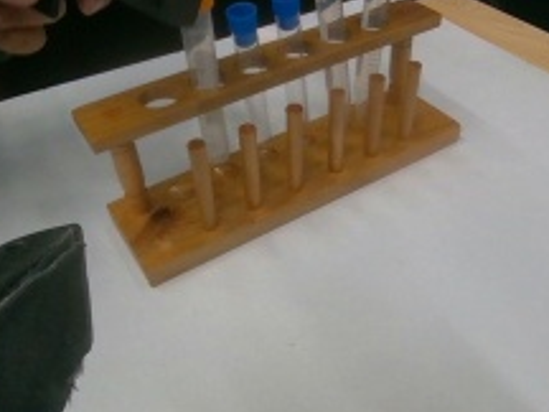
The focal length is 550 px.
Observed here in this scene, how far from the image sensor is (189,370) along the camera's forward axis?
0.902 feet

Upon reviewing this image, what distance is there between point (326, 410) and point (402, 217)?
0.453 ft

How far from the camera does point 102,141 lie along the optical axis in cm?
28.4

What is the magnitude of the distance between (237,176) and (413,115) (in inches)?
4.91

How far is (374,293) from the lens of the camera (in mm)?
301

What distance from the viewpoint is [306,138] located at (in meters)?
0.384

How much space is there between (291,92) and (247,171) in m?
0.059

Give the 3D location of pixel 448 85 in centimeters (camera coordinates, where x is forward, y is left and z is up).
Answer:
(45.7, -14.6, 10.1)

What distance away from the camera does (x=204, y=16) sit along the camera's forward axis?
0.282 m

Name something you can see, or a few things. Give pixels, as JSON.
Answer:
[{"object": "wooden rack", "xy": [268, 166]}]

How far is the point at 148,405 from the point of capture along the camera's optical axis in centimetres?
26.2

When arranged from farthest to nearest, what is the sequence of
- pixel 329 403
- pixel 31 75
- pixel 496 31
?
pixel 31 75
pixel 496 31
pixel 329 403

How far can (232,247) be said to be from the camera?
1.090ft

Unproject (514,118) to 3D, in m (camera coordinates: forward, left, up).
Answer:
(0.416, -0.184, 0.067)

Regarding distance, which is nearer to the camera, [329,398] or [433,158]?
[329,398]

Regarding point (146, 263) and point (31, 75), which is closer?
point (146, 263)

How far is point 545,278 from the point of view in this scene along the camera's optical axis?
300mm

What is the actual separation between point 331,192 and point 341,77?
0.235 feet
